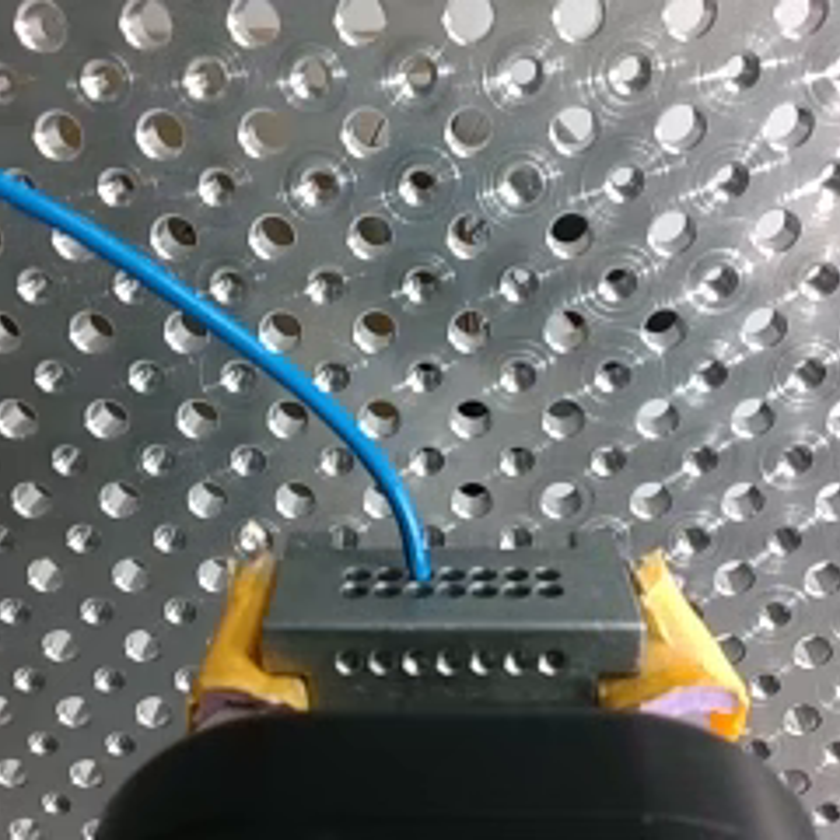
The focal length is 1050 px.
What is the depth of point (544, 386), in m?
0.225
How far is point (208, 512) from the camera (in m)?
0.243
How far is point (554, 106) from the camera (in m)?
0.201
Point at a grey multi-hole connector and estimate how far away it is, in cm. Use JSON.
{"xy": [505, 635], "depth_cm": 11.3}
